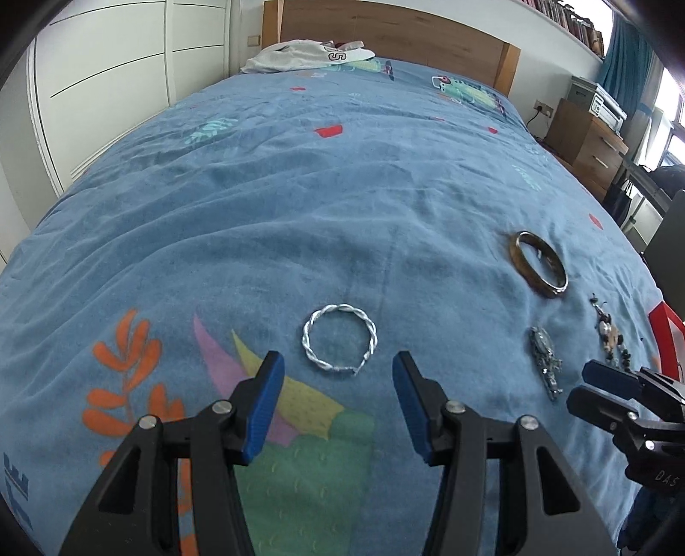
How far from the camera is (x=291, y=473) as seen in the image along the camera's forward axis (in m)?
0.10

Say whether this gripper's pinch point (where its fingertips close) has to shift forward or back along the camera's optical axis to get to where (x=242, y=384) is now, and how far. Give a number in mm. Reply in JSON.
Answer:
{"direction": "back", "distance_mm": 42}

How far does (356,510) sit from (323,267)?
0.14 metres

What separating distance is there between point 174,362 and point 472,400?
0.544ft

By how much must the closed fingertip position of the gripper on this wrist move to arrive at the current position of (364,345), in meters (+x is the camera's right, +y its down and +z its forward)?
(0.014, -0.004, 0.008)

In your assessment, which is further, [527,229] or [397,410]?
[527,229]

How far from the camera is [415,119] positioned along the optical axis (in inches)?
16.21

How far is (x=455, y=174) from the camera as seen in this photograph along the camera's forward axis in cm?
26.4

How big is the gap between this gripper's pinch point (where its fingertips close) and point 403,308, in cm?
5.0

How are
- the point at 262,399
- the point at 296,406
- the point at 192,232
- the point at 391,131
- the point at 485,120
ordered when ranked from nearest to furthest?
the point at 262,399 → the point at 296,406 → the point at 192,232 → the point at 391,131 → the point at 485,120

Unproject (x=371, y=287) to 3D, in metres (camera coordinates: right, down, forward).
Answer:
(0.020, 0.000, 0.159)

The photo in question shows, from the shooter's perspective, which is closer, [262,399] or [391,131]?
[262,399]

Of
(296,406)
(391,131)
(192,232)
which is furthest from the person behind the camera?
(391,131)

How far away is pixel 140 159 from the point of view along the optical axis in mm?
267

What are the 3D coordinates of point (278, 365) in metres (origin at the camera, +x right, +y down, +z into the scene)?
(-0.026, 0.033, 0.106)

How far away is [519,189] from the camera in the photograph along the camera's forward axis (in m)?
0.29

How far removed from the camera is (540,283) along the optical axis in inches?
6.73

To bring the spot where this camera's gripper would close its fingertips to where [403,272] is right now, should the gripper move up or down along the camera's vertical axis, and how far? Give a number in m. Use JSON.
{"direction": "up", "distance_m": 0.045}

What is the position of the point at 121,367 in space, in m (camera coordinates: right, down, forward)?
(-0.129, 0.048, 0.111)

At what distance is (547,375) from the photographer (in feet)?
0.45

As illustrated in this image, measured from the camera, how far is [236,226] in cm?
17.7

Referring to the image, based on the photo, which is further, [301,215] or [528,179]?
[528,179]

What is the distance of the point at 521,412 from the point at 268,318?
165 millimetres

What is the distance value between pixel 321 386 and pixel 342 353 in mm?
21

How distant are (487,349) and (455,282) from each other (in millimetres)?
50

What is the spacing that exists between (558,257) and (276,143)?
1.086 feet

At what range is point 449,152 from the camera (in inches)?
12.44
